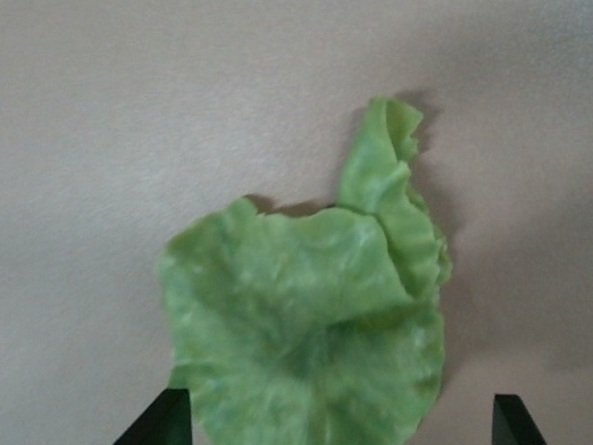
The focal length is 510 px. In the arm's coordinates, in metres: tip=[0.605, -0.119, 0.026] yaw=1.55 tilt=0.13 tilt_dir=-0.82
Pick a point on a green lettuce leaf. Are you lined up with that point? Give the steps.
Green lettuce leaf: at (310, 351)
Spot straight below the gripper: (350, 389)
Offset right in the image ≈ -0.014 m
Offset up in the image ≈ 0.015 m
Image right, in the arm's axes = (cos(yaw), sin(yaw)) = (cos(1.55), sin(1.55)) = (0.021, 1.000)
Image up, in the arm's axes = (-sin(yaw), cos(yaw)) = (-1.000, 0.021)
Move = offset right × image right + offset up × image up = -0.014 × (0.021, 1.000) + 0.015 × (-1.000, 0.021) = (-0.015, -0.014) m
Goal = tip + move = (0.605, -0.119) + (-0.015, -0.014) = (0.590, -0.133) m
Length of the move = √((-0.015)² + (-0.014)²) = 0.021 m
Lined up (within 0.02 m)? 0.021 ≥ 0.02, so no
